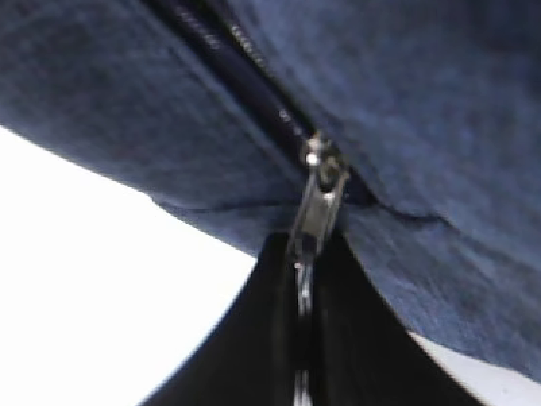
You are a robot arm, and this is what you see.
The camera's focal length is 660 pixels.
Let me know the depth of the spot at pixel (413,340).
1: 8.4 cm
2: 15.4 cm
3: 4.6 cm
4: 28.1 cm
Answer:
1
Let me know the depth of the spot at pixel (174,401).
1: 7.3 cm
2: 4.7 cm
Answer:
1
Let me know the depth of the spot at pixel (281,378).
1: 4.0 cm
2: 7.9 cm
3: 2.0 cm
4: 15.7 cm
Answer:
2
